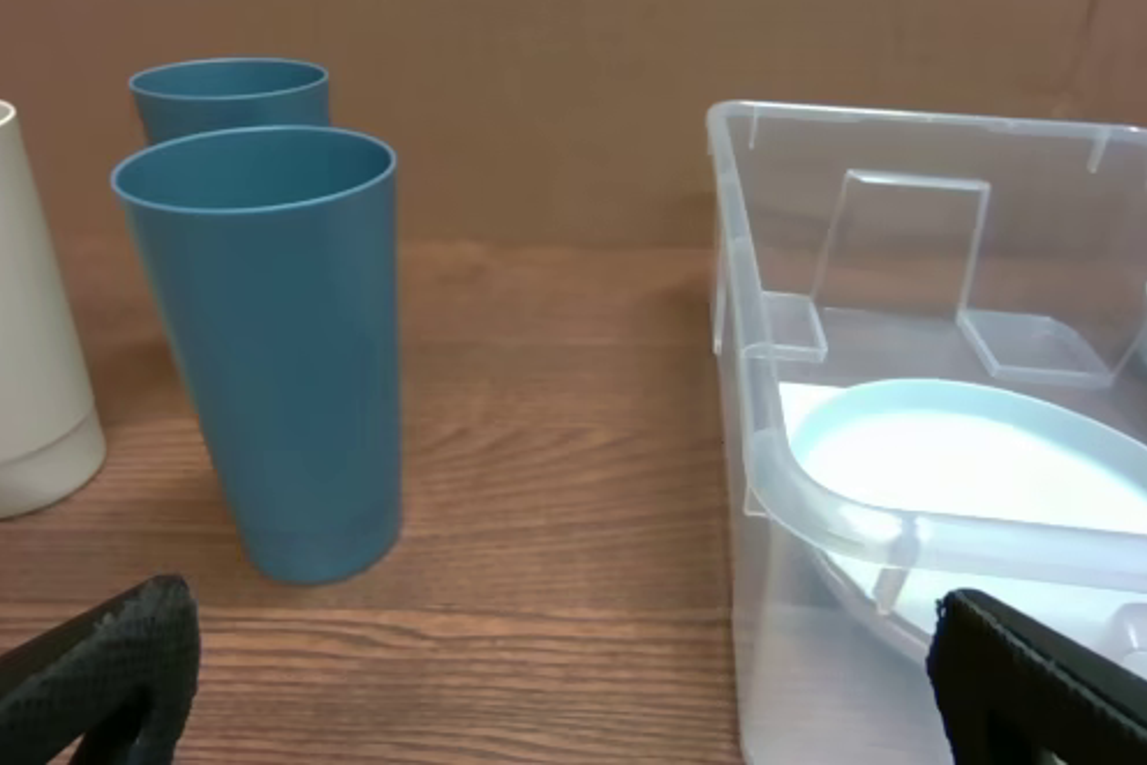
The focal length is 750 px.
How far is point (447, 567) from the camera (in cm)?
31.6
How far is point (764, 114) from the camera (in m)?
0.426
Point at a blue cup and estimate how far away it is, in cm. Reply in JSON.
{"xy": [269, 350], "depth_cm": 23.7}
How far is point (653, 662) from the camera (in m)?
0.278
